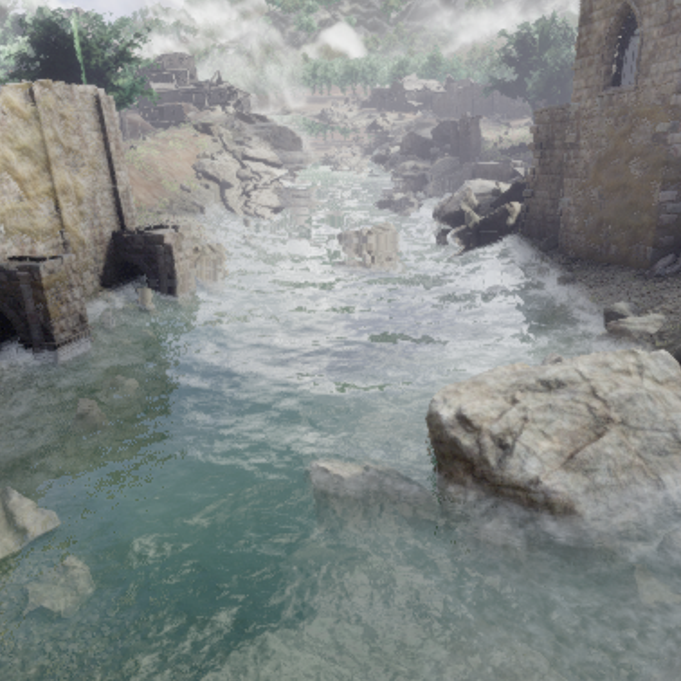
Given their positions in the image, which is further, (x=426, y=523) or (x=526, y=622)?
(x=426, y=523)

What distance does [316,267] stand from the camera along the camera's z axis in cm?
3549

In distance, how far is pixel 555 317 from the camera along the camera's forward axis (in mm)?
23422

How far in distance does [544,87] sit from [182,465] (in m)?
60.0

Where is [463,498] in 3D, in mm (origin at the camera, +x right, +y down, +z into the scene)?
(2653, 3477, 12675)

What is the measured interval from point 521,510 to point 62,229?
76.7ft

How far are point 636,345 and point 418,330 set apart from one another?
9139 mm

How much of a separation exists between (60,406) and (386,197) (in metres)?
50.3

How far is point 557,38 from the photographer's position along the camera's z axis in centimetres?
6858

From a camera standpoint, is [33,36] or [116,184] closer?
[116,184]

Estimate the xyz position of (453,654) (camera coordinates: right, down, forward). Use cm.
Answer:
(202, 575, 1037)

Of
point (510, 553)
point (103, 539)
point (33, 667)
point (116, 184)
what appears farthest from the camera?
point (116, 184)

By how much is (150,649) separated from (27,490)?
6.40 metres

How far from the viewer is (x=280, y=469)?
16270 millimetres

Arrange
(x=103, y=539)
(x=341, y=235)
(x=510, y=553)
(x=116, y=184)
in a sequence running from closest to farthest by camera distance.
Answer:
(x=510, y=553) → (x=103, y=539) → (x=116, y=184) → (x=341, y=235)

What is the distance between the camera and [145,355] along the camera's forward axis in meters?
23.0

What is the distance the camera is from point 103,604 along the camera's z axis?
11.4m

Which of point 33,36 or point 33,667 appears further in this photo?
point 33,36

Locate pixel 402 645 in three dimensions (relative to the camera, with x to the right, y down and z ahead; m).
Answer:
(1.15, 5.79, 10.69)

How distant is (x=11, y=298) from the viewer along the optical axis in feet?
69.7

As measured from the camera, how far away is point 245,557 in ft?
42.5

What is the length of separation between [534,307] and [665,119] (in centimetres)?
812

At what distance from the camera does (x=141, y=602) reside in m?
11.5
